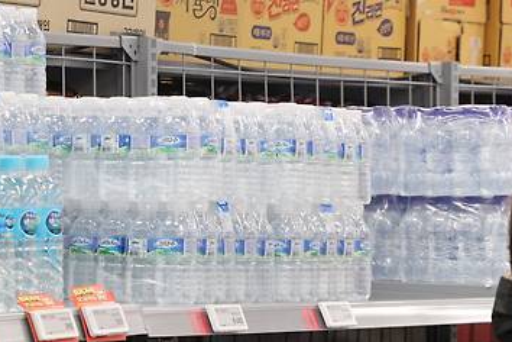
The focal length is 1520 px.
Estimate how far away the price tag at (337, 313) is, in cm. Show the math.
Endpoints: (320, 315), (355, 315)
Physical span ≈ 7.6 cm
Span in the image = 355 - 320 = 35 px
Depth = focal length × physical span / span in the image = 1520 × 7.6 / 35 = 330.1 cm
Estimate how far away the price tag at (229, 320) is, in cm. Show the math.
Endpoints: (207, 319), (246, 318)
Physical span ≈ 7.7 cm
Span in the image = √((246 - 207)² + (319 - 318)²) = 39 px
Depth = focal length × physical span / span in the image = 1520 × 7.7 / 39 = 300.1 cm
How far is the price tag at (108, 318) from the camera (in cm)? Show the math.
Endpoints: (82, 320), (127, 320)
Physical span ≈ 8.5 cm
Span in the image = 127 - 82 = 45 px
Depth = focal length × physical span / span in the image = 1520 × 8.5 / 45 = 287.1 cm
